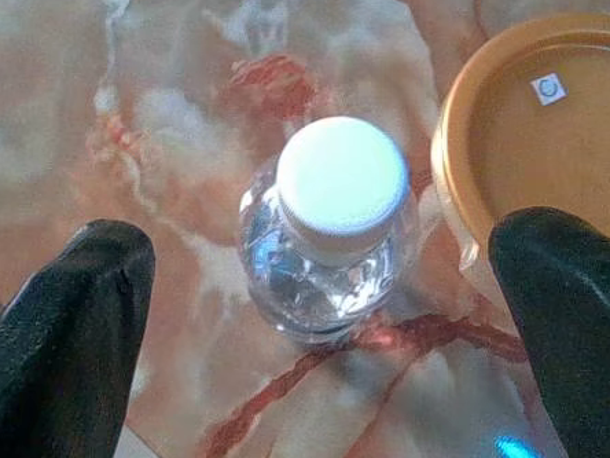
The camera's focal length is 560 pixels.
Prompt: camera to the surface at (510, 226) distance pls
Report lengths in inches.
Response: ~4.0 in.

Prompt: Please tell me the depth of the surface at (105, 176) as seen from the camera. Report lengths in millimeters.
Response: ~267 mm.

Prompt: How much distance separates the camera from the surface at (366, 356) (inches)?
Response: ~9.9 in.

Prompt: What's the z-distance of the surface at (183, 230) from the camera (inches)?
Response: ~10.3 in.

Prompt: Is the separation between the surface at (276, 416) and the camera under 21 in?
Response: Yes.

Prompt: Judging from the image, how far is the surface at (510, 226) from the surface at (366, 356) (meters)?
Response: ~0.162 m.

